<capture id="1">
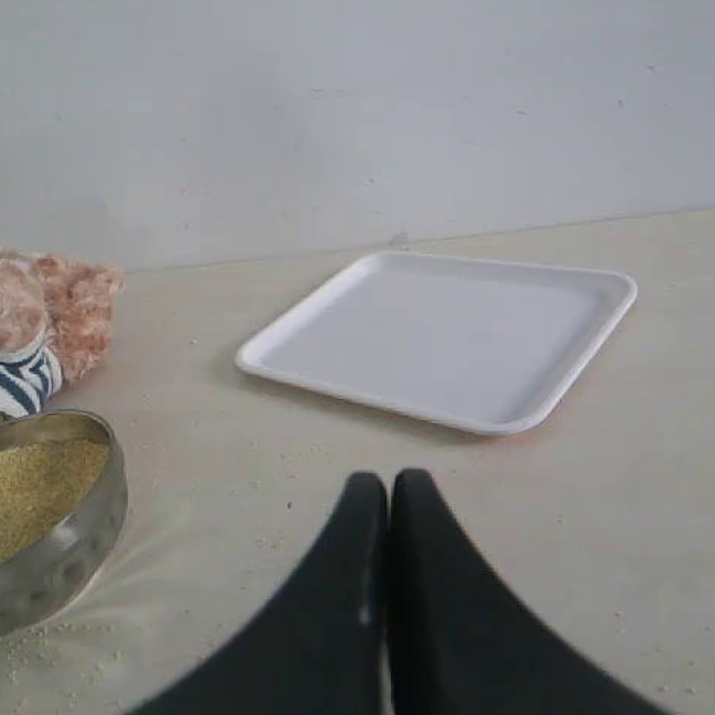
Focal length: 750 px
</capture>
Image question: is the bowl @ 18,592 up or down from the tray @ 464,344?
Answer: Down
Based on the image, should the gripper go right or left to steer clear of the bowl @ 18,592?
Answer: Right
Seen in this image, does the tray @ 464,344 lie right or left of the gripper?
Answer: Right
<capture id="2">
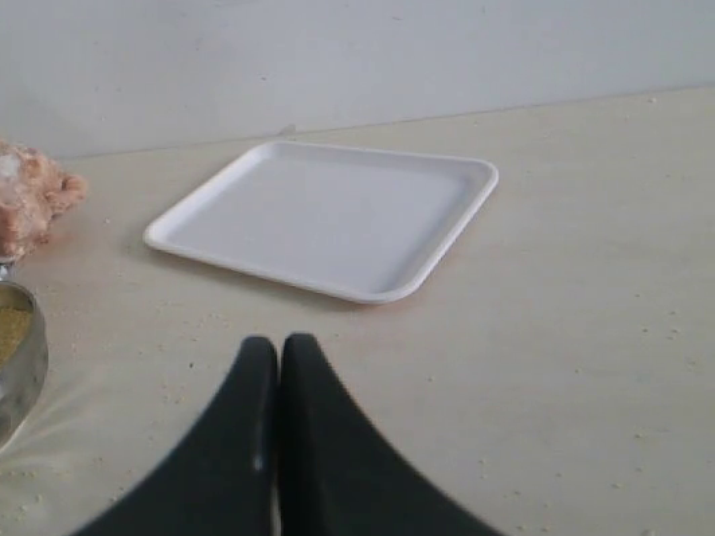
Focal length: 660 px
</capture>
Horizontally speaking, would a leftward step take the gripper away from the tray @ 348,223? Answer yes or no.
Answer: Yes
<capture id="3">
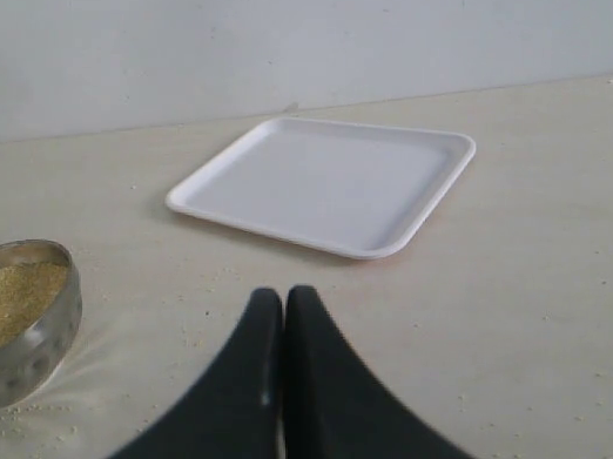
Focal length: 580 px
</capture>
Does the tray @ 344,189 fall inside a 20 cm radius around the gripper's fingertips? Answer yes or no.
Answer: No
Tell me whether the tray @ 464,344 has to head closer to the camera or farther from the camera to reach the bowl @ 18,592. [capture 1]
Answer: Closer
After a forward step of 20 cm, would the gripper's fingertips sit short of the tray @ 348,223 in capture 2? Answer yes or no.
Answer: Yes
